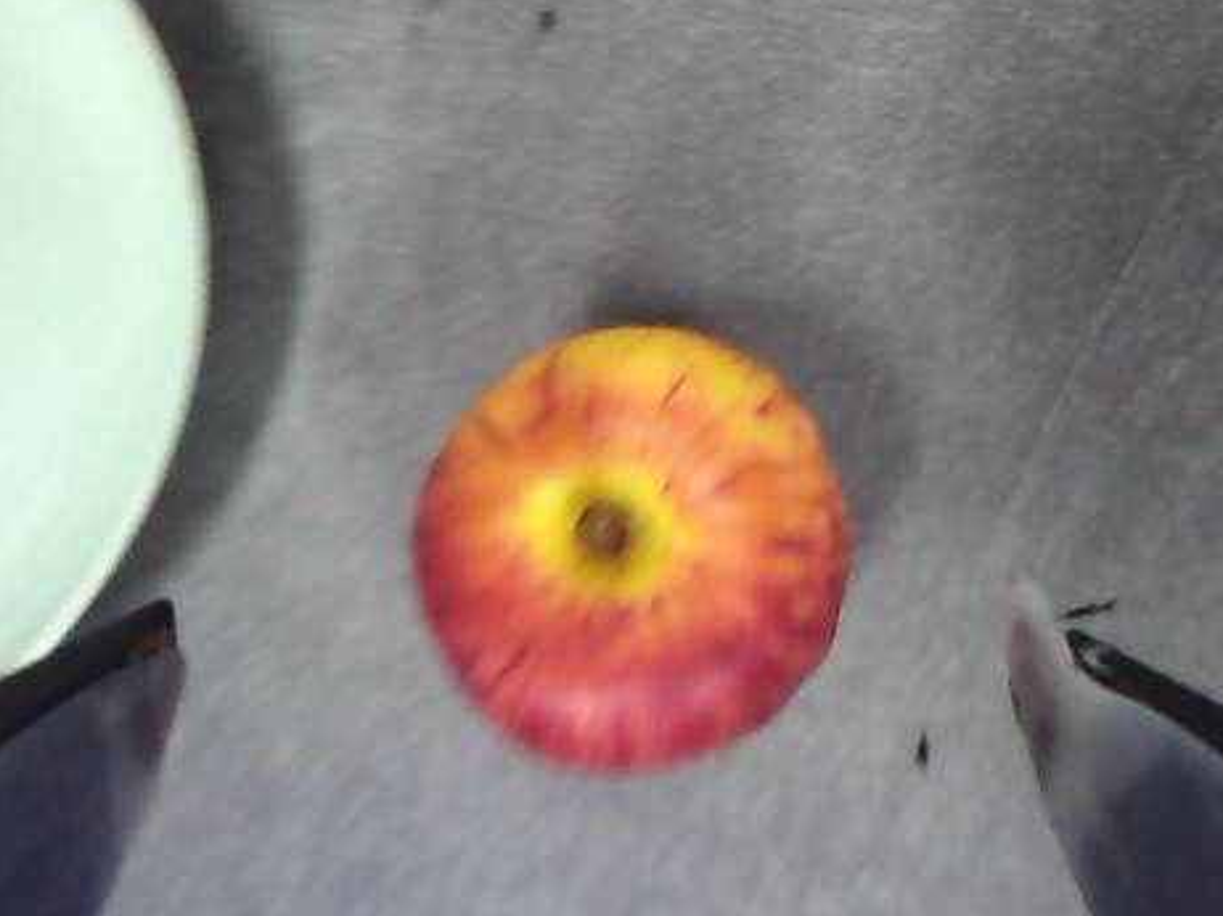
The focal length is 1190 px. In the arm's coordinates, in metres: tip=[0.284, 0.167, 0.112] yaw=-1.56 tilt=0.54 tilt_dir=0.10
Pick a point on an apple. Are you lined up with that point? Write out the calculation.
Apple: at (631, 544)
Where the gripper would land: (619, 629)
Gap right in the picture ≈ 0.002 m
Gap up in the picture ≈ 0.012 m
Picture right, in the arm's axes = (cos(yaw), sin(yaw)) = (cos(-1.56), sin(-1.56)) = (0.011, -1.000)
Picture up, in the arm's axes = (-sin(yaw), cos(yaw)) = (1.000, 0.011)
Move = gap right × picture right + gap up × picture up = 0.002 × (0.011, -1.000) + 0.012 × (1.000, 0.011) = (0.012, -0.002) m
Goal = tip + move = (0.284, 0.167) + (0.012, -0.002) = (0.296, 0.165) m
Distance to move = √(0.012² + (-0.002)²) = 0.012 m
Lined up (within 0.02 m)? 0.012 < 0.02, so yes
